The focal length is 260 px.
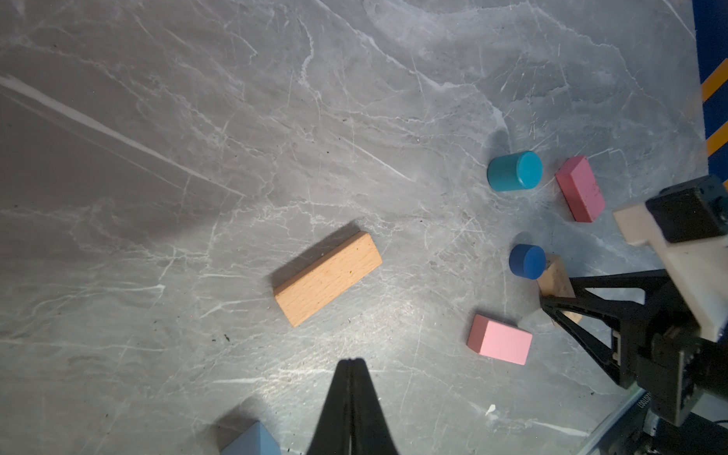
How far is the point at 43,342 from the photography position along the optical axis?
133mm

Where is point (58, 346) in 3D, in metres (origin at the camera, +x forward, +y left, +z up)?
(0.136, 0.167, -0.061)

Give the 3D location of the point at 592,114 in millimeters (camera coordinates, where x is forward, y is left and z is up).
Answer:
(299, -250, 116)

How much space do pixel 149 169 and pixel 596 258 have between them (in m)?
0.43

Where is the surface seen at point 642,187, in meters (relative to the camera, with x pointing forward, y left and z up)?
(0.344, -0.345, 0.047)

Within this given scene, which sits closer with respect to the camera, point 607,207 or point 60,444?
point 60,444

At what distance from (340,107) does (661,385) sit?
29.5 centimetres

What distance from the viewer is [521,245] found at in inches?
10.32

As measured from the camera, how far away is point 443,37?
0.719 feet

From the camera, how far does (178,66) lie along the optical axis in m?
0.15

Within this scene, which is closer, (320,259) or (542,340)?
(320,259)

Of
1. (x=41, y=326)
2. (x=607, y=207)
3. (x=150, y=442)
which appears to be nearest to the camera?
(x=41, y=326)

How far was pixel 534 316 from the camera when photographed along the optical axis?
0.926ft

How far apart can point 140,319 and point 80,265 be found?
0.04 m

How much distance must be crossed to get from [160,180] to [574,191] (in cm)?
35.7

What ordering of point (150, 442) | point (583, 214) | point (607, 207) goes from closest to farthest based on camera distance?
1. point (150, 442)
2. point (583, 214)
3. point (607, 207)

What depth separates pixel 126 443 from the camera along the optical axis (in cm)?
15.1

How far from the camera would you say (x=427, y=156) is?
0.720ft

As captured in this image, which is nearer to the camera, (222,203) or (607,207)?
(222,203)

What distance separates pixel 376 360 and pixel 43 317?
206mm

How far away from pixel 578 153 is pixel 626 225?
12.4 cm

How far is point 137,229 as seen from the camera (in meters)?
0.15

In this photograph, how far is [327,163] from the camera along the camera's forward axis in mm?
187
